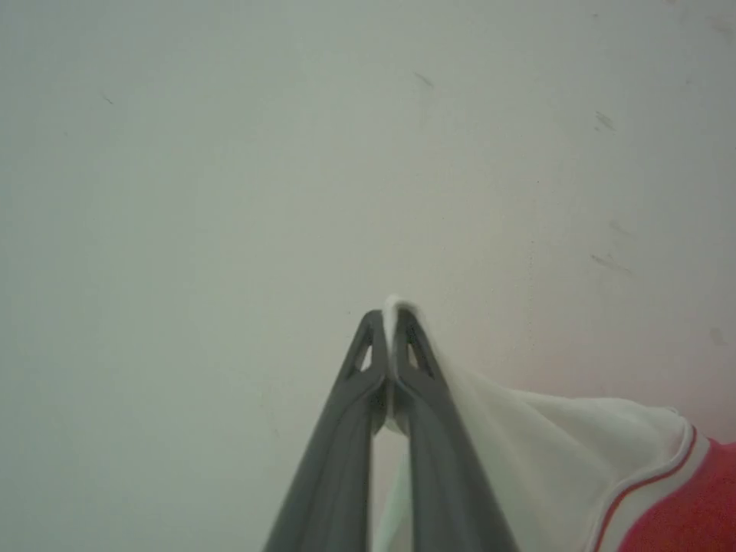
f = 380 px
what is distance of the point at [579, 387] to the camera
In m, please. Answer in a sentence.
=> The camera is separated from the point at [579, 387] by 0.205 m.
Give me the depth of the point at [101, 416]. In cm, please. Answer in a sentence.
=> Looking through the camera, the point at [101, 416] is about 21.5 cm away.
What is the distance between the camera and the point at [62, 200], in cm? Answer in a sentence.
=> The distance from the camera to the point at [62, 200] is 27.6 cm.
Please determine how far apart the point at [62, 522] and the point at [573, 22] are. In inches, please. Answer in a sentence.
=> Between the point at [62, 522] and the point at [573, 22], the distance is 16.6 in.
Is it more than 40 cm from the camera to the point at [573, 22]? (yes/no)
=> no
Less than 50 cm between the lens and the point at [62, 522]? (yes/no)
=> yes
